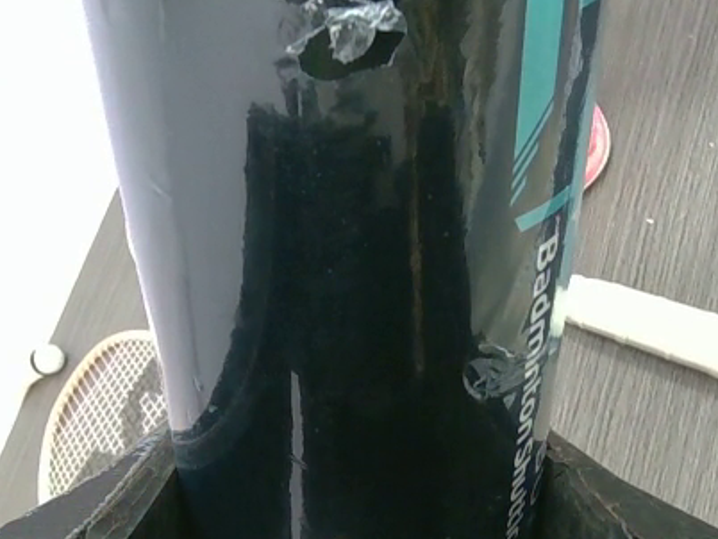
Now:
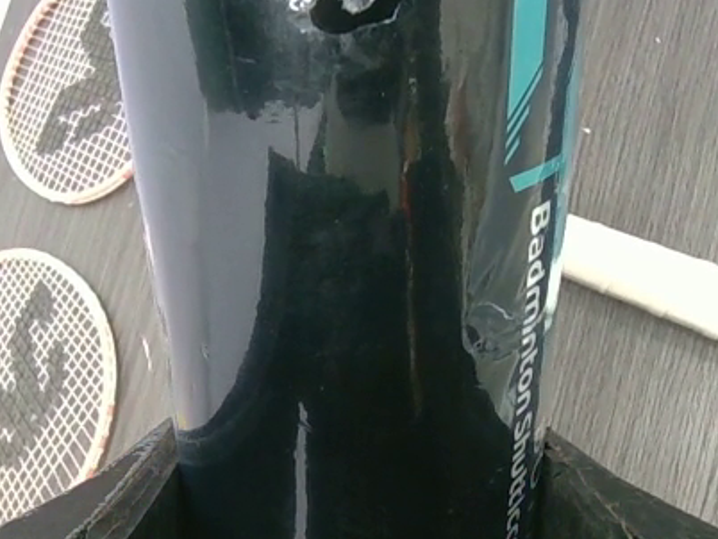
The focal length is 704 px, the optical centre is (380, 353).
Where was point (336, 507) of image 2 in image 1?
moved
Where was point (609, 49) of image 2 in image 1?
[669, 152]
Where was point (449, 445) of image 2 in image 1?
moved
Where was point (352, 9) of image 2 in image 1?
moved
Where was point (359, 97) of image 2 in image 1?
moved
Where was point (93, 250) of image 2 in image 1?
hidden
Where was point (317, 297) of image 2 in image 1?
moved
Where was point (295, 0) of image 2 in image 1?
moved
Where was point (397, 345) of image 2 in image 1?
moved
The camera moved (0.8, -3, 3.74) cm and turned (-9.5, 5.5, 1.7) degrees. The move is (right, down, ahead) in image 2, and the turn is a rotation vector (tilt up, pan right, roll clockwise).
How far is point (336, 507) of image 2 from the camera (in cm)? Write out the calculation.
Same point in image 1: it moved, so can't triangulate
Depth by eye ≈ 10.0 cm
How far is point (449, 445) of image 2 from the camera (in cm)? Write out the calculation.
Same point in image 1: it moved, so can't triangulate
Depth by eye ≈ 9.8 cm
